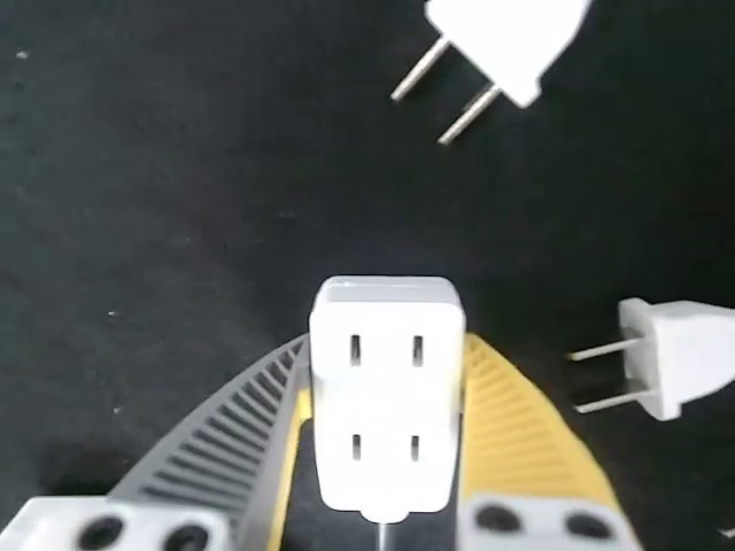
The z-distance from the camera to the white outlet block at (384, 403) is 10.9 centimeters.
The distance from the white outlet block at (384, 403) to the spot at pixel (572, 227) is 5.2 centimeters.
The photo places the spot at pixel (473, 300) at a depth of 11.3 centimeters.
Straight-line distance, the spot at pixel (349, 173) to the spot at pixel (47, 443): 10.4 centimeters.
The range from the camera to the spot at pixel (642, 444) is 12.1 centimeters.
